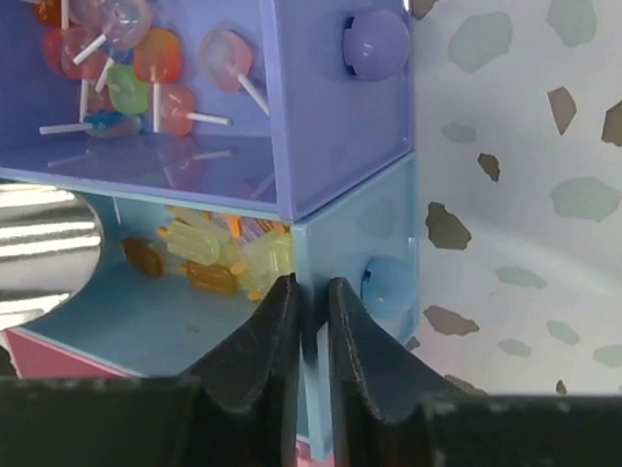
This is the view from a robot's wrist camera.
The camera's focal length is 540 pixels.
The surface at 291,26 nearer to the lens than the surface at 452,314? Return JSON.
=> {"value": true}
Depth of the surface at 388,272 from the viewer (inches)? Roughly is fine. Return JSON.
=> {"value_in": 7}
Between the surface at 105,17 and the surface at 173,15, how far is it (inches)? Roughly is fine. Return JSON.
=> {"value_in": 1}
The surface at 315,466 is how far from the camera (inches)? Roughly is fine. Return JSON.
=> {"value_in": 6}
